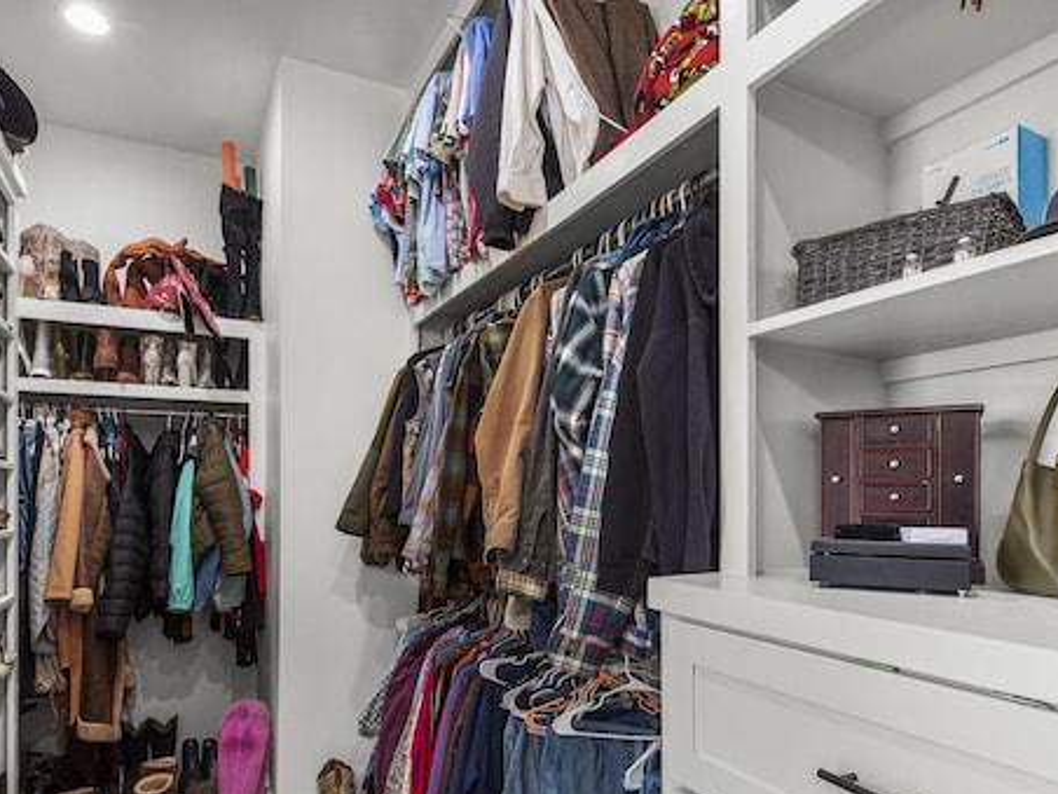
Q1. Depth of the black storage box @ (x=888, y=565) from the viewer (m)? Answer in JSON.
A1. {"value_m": 1.30}

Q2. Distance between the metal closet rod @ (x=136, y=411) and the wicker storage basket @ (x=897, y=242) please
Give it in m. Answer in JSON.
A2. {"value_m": 3.14}

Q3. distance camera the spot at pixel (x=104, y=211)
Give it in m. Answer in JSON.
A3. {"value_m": 3.89}

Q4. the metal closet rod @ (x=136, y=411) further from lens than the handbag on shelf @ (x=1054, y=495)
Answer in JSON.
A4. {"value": true}

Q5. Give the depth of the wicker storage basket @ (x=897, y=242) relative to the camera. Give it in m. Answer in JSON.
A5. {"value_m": 1.37}

